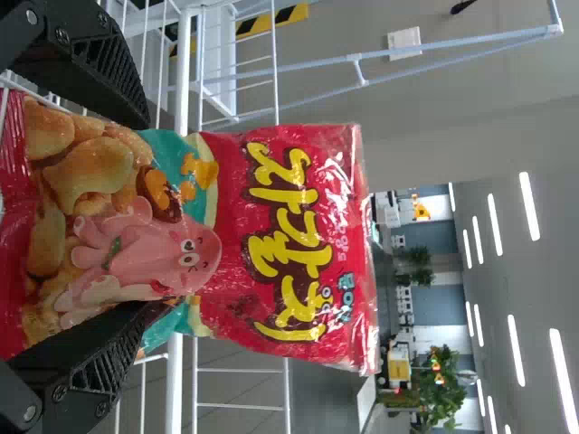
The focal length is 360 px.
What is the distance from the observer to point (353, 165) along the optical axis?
254mm

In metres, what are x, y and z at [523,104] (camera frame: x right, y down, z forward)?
(0.779, -0.363, 1.169)

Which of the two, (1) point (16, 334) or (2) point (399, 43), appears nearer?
(1) point (16, 334)

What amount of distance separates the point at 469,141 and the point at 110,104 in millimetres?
1505

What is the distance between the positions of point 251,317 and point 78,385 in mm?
91

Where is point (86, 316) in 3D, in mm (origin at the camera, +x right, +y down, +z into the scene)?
(-96, 49, 168)

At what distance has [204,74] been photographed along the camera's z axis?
1.282m

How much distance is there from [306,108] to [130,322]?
1401mm

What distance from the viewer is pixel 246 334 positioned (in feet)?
0.658

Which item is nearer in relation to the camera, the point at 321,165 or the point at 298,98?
the point at 321,165

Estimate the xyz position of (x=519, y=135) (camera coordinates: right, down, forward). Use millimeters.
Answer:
(901, -306, 1374)

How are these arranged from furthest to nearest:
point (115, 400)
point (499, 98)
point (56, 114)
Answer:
point (499, 98) > point (56, 114) > point (115, 400)

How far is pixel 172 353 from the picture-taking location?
287 mm

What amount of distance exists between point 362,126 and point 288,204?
1.235 metres

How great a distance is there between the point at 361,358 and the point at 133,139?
0.628 feet

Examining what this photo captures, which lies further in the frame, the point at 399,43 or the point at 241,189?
the point at 399,43

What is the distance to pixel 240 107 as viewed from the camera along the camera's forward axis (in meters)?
1.579

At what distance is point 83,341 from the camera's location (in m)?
0.129

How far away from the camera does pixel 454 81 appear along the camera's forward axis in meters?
1.264

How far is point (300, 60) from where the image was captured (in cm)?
152.0

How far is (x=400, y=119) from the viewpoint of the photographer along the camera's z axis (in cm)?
131.4

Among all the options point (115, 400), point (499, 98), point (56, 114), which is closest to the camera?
point (115, 400)

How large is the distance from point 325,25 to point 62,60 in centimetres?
160.0
